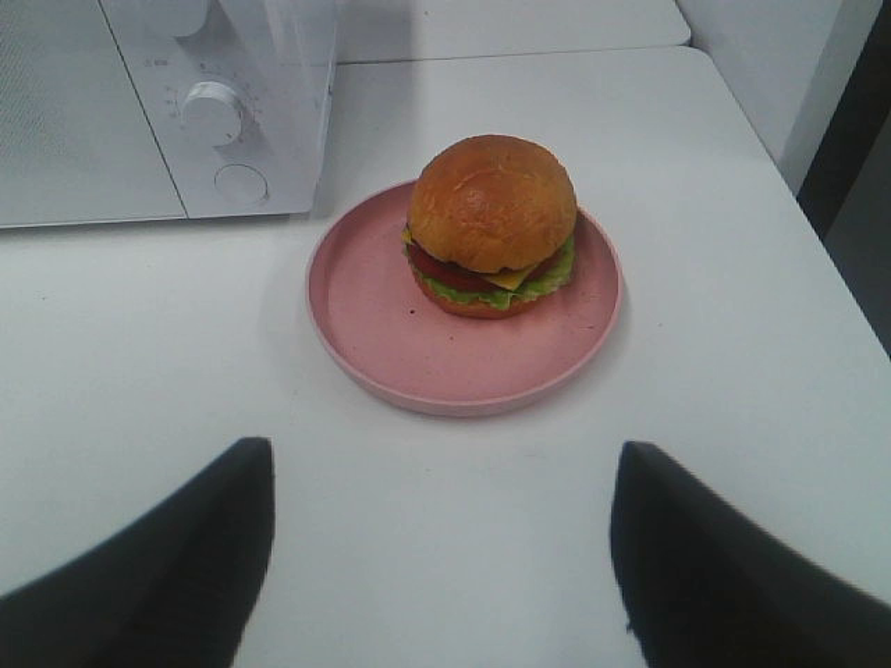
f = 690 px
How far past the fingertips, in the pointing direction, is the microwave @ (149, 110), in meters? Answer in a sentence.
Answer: The approach depth from the fingertips to the microwave @ (149, 110) is about 0.353 meters.
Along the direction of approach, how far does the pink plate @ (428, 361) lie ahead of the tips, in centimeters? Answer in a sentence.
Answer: The approach-axis offset between the TCP and the pink plate @ (428, 361) is 29.2 centimeters.
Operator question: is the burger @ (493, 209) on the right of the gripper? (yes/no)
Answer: yes
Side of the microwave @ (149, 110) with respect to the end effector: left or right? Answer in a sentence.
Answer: To bring the tool in line with the microwave @ (149, 110), nudge it left.
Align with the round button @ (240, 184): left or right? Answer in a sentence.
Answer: Relative to my fingers, the round button @ (240, 184) is on my left.
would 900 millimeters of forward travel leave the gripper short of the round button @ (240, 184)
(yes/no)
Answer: no
